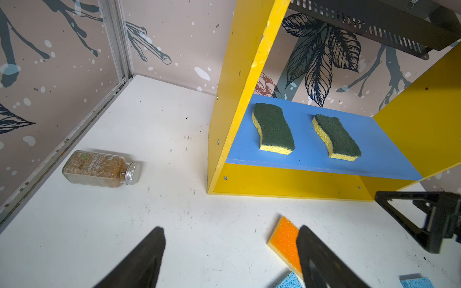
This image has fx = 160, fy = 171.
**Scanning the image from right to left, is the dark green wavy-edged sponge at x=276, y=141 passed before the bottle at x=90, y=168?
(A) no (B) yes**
(B)

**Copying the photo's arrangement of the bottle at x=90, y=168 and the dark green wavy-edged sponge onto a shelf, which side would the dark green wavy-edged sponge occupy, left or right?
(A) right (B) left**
(A)

